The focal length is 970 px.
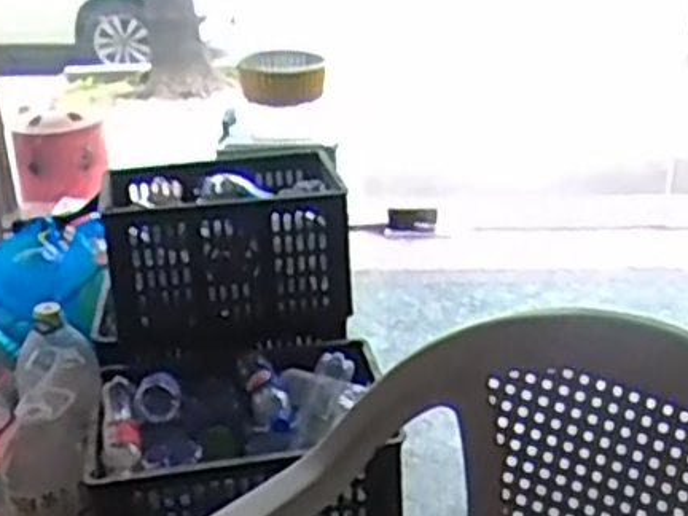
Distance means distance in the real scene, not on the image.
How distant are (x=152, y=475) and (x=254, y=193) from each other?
57.7 centimetres

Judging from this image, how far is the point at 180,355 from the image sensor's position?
179.6 centimetres

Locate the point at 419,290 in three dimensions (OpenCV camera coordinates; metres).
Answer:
(0.204, 0.088, 2.600)

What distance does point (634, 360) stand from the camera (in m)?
0.813

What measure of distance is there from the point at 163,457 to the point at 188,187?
0.571m

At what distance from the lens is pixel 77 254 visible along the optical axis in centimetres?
212.5

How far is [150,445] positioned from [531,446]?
827 millimetres

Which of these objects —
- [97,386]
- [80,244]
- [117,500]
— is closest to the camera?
[117,500]

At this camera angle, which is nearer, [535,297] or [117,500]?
[117,500]

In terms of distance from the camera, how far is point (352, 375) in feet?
5.500

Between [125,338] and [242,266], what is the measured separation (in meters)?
0.266

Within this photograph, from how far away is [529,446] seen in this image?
34.95 inches

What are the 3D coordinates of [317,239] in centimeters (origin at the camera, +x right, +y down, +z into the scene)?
(-4.6, -3.3, 172.0)

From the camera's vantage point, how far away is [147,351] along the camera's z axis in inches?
70.27

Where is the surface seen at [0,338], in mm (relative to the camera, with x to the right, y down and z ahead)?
(-713, 167, 2049)

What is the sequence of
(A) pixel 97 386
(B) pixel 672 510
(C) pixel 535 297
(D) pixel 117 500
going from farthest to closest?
1. (C) pixel 535 297
2. (A) pixel 97 386
3. (D) pixel 117 500
4. (B) pixel 672 510

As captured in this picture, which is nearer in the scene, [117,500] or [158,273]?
[117,500]

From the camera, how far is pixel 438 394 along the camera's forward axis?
35.71 inches

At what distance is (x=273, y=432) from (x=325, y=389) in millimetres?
132

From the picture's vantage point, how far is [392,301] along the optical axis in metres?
2.618

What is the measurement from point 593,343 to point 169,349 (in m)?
1.094

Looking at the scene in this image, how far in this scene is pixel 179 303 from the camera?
1.754 m

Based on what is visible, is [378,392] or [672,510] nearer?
[672,510]
